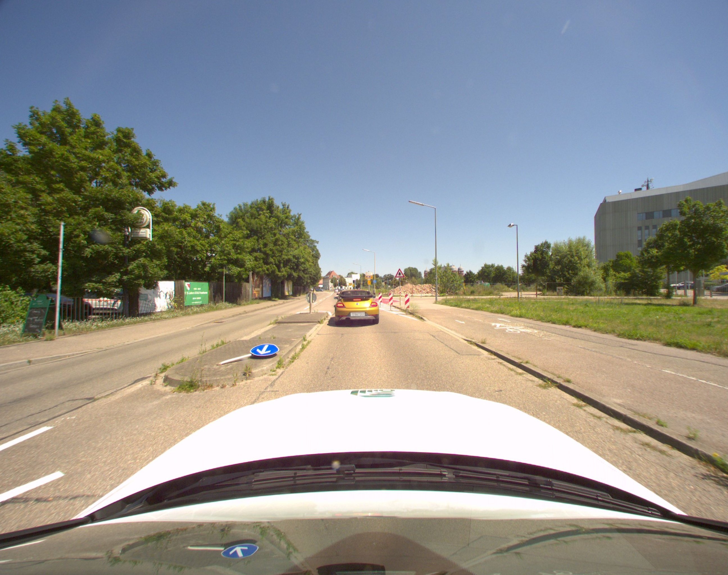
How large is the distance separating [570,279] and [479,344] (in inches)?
1717

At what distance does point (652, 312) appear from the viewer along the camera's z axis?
40.7ft

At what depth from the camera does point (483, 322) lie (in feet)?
34.7

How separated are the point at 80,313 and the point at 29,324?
6.54 feet

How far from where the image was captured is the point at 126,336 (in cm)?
943

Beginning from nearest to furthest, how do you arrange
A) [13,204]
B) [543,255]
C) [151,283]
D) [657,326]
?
1. [657,326]
2. [13,204]
3. [151,283]
4. [543,255]

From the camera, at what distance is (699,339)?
594 cm

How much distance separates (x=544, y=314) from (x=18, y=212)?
2060 centimetres

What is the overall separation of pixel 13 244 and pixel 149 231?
397 centimetres

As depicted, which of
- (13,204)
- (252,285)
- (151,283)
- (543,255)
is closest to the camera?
(13,204)

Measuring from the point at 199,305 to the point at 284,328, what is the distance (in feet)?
37.5

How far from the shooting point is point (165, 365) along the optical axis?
209 inches

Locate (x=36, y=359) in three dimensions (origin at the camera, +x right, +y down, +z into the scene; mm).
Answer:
(-7607, 1657, 6227)

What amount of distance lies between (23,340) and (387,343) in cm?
1014

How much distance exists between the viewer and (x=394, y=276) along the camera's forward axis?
73.0 ft

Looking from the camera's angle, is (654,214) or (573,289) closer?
(573,289)

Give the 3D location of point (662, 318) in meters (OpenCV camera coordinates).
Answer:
(10.52, 1.16, 9.77)

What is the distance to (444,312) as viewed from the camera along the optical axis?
48.0ft

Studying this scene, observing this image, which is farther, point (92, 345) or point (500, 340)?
point (92, 345)

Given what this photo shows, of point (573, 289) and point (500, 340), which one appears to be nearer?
point (500, 340)

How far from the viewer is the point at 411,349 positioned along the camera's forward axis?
6467 millimetres

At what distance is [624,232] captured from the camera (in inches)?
2779

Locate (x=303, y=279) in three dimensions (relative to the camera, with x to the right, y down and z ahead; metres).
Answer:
(-11.20, -1.12, 46.30)
